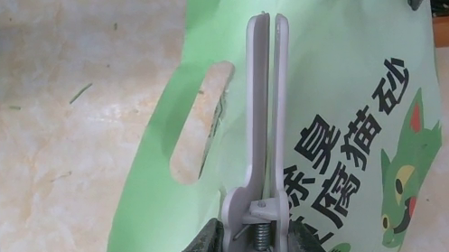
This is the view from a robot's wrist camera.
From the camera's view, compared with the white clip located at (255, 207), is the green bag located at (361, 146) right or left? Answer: Right
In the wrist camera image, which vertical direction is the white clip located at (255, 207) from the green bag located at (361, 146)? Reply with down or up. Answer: Down
